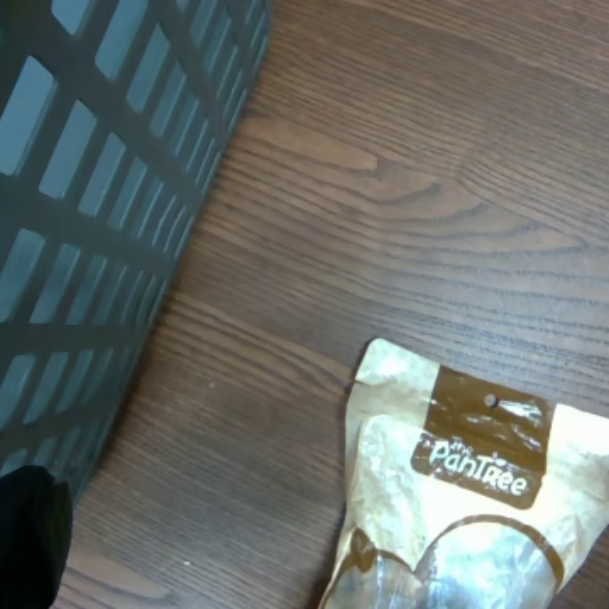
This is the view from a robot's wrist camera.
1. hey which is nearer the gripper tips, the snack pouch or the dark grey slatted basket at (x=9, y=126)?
The dark grey slatted basket
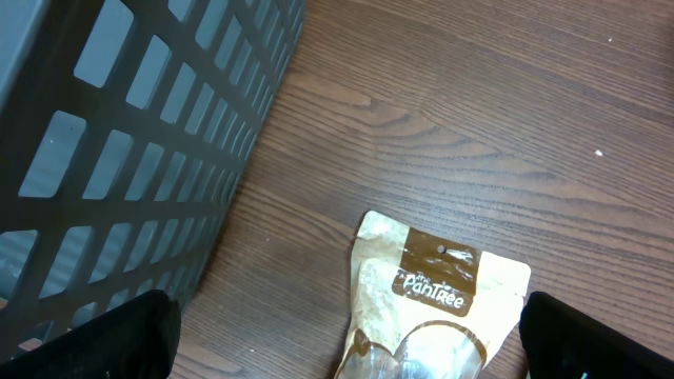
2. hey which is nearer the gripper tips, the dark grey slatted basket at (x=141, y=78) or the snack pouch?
The dark grey slatted basket
